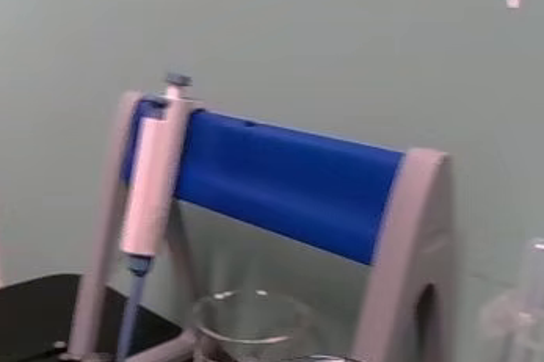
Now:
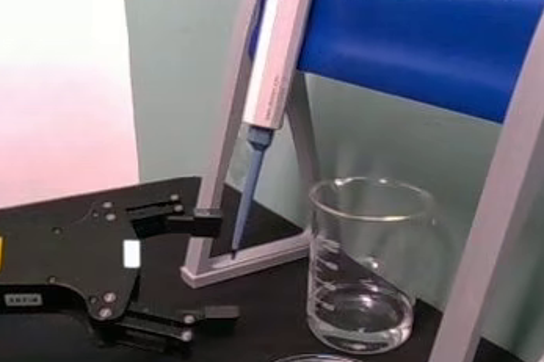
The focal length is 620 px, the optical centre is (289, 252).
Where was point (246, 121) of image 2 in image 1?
[125, 249]
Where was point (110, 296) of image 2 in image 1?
out of view
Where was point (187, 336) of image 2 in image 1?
out of view
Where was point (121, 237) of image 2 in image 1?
out of view
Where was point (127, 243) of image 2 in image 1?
out of view
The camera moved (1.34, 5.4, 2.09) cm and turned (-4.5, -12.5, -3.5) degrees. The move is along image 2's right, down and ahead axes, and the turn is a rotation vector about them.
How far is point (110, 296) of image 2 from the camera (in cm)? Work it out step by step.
In image 1: out of view, so can't triangulate
Estimated depth: about 31.6 cm
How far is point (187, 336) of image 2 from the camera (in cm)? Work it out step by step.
In image 1: out of view, so can't triangulate
Estimated depth: about 31.4 cm
